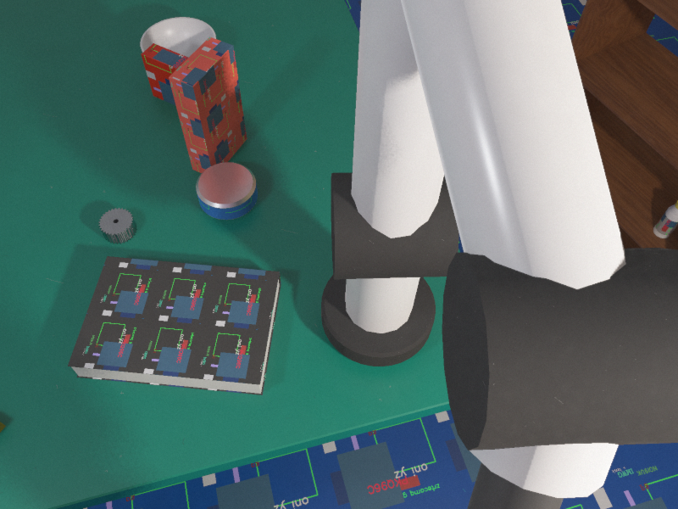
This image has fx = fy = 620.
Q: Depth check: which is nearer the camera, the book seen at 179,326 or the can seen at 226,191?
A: book
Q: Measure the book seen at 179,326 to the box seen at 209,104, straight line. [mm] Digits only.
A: 300
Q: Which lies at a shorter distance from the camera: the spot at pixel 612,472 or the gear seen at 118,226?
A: gear seen at 118,226
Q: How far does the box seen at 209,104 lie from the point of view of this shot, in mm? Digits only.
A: 838
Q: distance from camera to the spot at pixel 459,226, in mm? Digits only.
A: 358
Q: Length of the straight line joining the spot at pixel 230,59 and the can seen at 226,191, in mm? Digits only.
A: 178
